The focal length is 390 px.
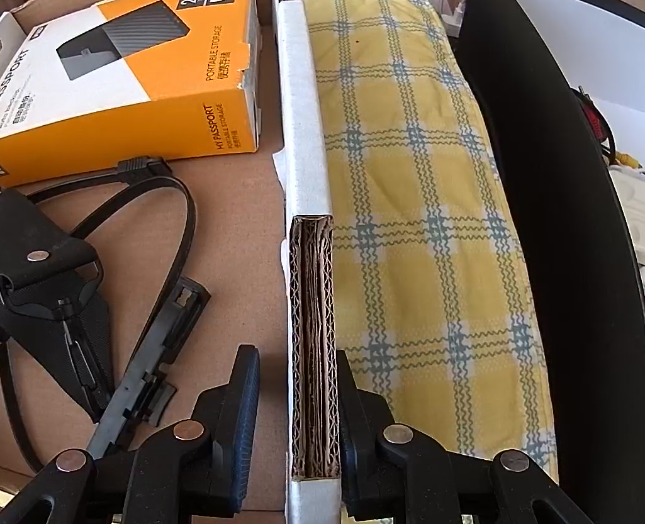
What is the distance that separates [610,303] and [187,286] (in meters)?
0.16

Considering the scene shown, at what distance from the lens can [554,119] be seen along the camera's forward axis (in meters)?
0.15

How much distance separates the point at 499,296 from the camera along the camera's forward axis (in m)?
0.14

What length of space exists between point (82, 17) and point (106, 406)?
0.652 feet

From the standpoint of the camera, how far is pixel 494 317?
0.448ft

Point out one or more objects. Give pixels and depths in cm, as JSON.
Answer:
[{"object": "box wall", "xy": [312, 319], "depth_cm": 8.4}, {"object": "orange carton", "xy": [122, 92], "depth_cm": 12.5}]

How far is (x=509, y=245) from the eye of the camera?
0.487 feet

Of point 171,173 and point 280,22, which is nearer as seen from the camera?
point 280,22

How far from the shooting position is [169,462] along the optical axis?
64 mm

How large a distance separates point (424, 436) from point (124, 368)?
10.7 centimetres

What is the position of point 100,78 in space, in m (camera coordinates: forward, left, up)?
(0.128, 0.090, 0.076)

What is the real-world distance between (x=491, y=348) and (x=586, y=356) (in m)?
0.05

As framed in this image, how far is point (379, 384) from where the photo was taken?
128mm

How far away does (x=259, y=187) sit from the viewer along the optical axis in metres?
0.15

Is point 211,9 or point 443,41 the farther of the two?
point 443,41

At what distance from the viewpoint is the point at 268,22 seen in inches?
7.25

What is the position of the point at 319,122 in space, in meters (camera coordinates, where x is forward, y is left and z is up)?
(0.094, 0.000, 0.035)
